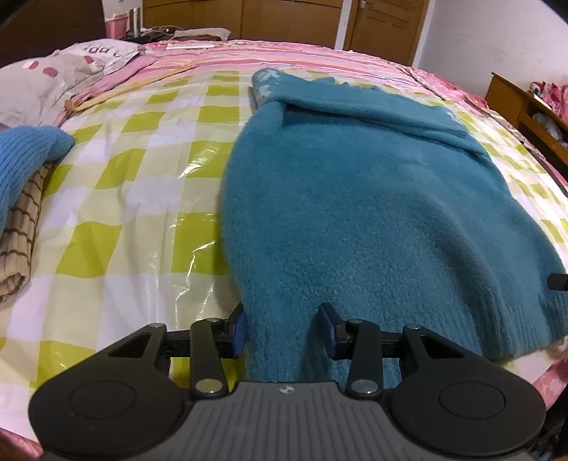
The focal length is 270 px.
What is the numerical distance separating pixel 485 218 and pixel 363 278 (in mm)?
205

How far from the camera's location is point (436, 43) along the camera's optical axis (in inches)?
78.34

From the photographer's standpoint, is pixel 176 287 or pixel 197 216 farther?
pixel 197 216

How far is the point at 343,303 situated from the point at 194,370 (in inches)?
4.72

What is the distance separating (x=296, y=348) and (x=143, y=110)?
410 millimetres

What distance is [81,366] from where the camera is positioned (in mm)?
54

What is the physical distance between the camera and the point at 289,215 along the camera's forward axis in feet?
0.686

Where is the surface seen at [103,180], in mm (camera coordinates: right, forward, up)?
(-198, 230, 71)

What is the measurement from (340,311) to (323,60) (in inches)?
35.51

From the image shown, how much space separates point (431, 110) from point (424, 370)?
509mm

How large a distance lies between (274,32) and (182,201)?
7.673 feet

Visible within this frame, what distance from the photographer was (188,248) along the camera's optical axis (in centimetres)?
18.7

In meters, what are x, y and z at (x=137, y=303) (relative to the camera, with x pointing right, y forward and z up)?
(-0.101, 0.156, -0.039)

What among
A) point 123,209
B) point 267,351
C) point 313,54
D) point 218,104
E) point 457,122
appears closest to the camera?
point 267,351

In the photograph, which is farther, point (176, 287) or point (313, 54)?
point (313, 54)

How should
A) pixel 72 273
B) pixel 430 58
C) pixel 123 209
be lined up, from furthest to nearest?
pixel 430 58
pixel 123 209
pixel 72 273

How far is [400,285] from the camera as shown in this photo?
18.0cm

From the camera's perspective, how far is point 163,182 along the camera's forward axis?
23.1 centimetres

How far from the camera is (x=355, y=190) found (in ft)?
0.780

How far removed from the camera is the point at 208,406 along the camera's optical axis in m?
0.052

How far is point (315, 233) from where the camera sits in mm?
201

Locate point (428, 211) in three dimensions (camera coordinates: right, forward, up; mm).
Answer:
(137, 228, 34)

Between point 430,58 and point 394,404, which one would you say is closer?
point 394,404
